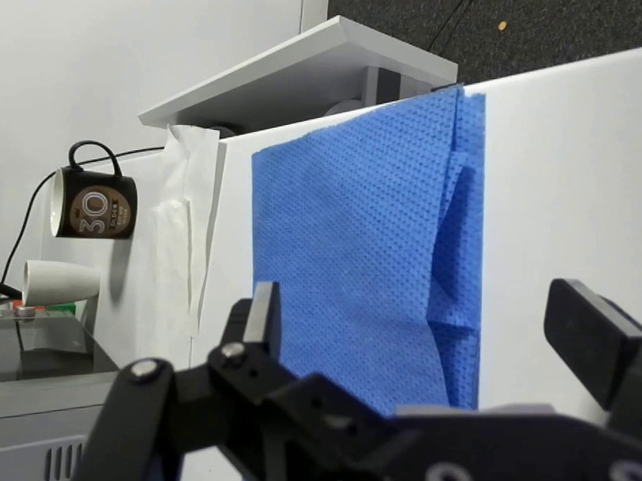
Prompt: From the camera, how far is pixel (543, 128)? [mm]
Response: 198 millimetres

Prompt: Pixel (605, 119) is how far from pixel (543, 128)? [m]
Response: 0.023 metres

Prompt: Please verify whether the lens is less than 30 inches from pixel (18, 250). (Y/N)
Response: N

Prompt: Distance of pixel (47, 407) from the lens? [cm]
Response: 51.8 centimetres

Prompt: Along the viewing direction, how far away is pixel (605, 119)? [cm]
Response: 17.9 centimetres

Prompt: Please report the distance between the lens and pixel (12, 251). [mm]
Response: 1261 millimetres

